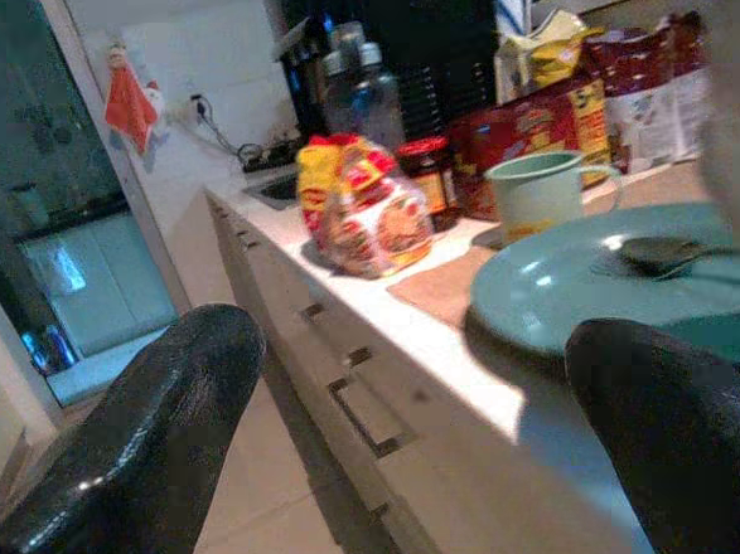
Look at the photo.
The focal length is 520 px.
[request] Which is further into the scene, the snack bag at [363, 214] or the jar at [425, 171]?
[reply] The jar
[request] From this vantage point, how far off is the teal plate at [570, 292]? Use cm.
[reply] About 37.7 centimetres
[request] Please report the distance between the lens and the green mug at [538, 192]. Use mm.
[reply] About 445 millimetres
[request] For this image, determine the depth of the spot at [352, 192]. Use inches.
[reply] About 19.9 inches
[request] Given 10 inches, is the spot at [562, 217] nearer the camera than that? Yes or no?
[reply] No
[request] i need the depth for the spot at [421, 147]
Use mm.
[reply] About 592 millimetres
